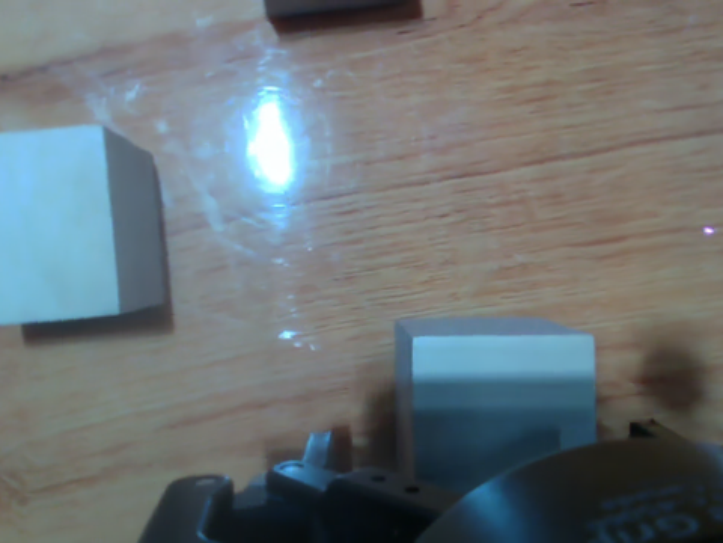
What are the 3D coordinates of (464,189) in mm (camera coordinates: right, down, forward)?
(43, -34, 283)

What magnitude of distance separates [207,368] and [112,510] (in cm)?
6.8

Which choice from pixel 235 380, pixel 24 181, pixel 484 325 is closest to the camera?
pixel 24 181

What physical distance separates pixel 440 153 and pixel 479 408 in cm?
11.2

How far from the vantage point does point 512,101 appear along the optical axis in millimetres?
283

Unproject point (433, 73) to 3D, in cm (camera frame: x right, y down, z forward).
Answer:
(3.0, -8.2, 28.1)

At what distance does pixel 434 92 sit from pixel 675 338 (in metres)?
0.145

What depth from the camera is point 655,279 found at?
0.288 meters

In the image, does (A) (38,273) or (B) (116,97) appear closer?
(A) (38,273)

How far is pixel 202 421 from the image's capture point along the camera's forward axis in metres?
0.278

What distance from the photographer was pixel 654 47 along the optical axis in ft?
0.940

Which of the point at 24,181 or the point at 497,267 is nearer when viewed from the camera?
the point at 24,181

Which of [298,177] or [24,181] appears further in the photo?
[298,177]

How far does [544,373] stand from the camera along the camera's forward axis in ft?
0.729

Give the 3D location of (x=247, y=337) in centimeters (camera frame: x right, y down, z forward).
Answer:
(-4.7, 2.7, 27.8)

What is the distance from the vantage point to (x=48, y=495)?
0.274 m

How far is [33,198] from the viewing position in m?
0.215

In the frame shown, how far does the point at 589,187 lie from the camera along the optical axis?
0.937 feet

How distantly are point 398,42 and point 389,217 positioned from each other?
7.2cm

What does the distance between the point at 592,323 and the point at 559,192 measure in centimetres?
5.7

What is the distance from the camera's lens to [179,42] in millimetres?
275

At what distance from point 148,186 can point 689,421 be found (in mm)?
243

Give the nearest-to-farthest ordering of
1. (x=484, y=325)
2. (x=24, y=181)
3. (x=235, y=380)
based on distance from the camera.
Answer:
1. (x=24, y=181)
2. (x=484, y=325)
3. (x=235, y=380)
